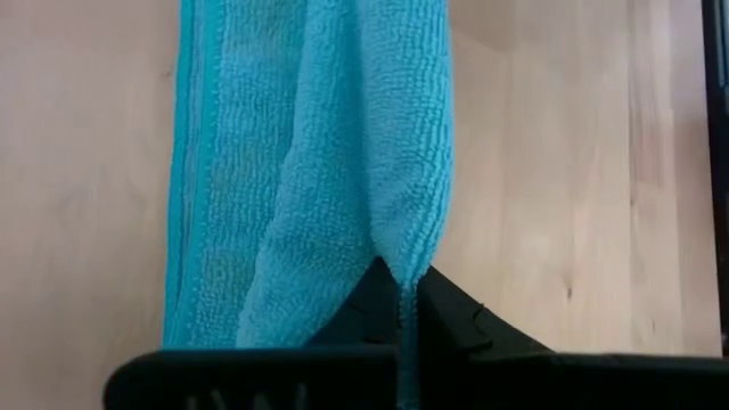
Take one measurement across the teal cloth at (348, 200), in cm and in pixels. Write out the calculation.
Physical span ≈ 8.7 cm
Edge pixels: (169, 190), (448, 206)
Span in the image = √((448 - 169)² + (206 - 190)²) = 279 px
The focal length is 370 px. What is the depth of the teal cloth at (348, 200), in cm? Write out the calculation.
Depth = focal length · physical span / span in the image = 370 · 8.7 / 279 = 11.5 cm
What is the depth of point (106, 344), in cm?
10.6
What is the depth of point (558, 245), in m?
0.190
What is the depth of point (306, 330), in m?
0.106
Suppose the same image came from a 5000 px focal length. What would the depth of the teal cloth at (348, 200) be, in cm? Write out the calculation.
Depth = focal length · physical span / span in the image = 5000 · 8.7 / 279 = 155.9 cm
